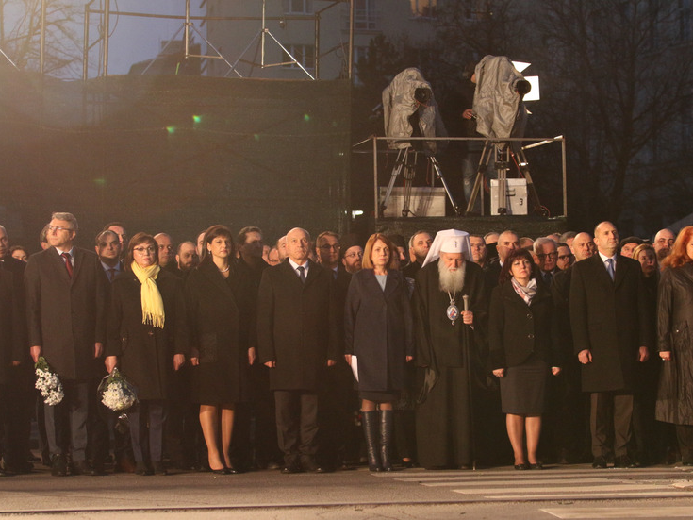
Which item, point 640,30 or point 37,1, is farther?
point 640,30

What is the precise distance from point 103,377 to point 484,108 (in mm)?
7253

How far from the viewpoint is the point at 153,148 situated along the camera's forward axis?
49.3 ft

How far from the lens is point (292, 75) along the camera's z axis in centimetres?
2942

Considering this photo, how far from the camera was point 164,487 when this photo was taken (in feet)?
30.7

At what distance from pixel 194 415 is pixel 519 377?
2915mm

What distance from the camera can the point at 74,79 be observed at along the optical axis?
15.2m

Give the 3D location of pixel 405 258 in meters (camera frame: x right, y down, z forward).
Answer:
(0.60, -0.02, 12.37)

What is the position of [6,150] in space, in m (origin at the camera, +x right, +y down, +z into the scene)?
(-3.99, -1.28, 14.55)

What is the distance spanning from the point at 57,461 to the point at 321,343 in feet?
7.97

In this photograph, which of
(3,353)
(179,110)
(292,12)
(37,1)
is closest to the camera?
(3,353)

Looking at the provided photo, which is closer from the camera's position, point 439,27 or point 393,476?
point 393,476

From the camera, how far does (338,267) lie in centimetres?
1144

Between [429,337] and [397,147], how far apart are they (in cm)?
569

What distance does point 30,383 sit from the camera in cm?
1086

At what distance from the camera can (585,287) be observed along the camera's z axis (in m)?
10.9

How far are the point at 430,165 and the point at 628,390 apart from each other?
624 centimetres

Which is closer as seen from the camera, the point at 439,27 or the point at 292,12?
the point at 439,27

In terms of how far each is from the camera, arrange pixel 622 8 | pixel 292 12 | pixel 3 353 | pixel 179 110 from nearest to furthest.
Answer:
pixel 3 353 → pixel 179 110 → pixel 622 8 → pixel 292 12

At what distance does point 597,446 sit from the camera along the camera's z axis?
10596 millimetres

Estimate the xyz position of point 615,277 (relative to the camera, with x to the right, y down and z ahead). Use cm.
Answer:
(237, 16, 1086)

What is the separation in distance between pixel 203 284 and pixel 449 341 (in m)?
2.18

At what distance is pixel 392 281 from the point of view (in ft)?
35.2
